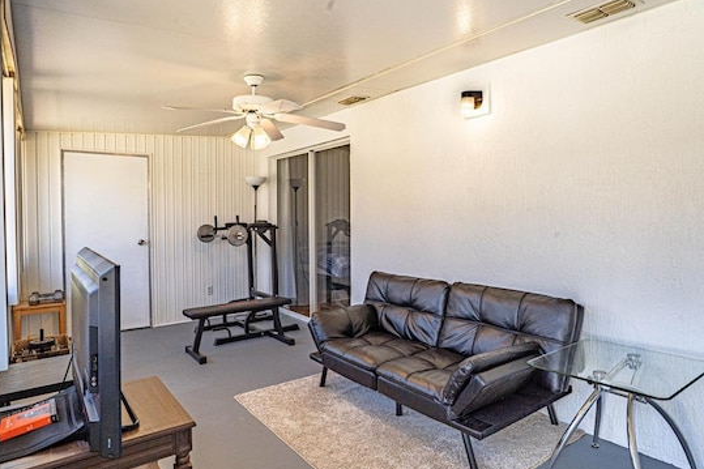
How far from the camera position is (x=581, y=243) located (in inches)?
113

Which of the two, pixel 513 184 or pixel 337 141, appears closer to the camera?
pixel 513 184

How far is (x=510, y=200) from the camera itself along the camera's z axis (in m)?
3.27

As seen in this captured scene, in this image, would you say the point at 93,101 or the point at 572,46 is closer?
the point at 572,46

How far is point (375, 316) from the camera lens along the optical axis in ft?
12.6

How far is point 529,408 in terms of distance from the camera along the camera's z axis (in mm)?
2528

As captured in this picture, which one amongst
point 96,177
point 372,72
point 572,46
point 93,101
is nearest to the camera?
point 572,46

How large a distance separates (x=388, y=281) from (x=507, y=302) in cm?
114

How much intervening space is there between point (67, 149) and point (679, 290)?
6119 millimetres

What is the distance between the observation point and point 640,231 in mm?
2575

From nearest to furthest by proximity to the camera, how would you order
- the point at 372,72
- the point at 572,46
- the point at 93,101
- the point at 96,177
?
the point at 572,46 → the point at 372,72 → the point at 93,101 → the point at 96,177

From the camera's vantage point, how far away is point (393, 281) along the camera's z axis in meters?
3.89

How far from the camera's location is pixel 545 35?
2.84 metres

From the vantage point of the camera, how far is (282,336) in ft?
16.5

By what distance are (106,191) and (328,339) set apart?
3.90m

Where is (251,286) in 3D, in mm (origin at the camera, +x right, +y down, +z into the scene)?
(-1280, 665, 6101)

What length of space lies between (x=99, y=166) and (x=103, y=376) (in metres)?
5.22

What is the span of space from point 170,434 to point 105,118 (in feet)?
14.5

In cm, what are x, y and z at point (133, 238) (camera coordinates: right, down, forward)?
(-273, 5, 601)

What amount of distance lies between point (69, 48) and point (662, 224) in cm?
368

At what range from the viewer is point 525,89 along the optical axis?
312cm

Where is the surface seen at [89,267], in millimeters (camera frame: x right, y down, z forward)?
(-801, 99, 1476)
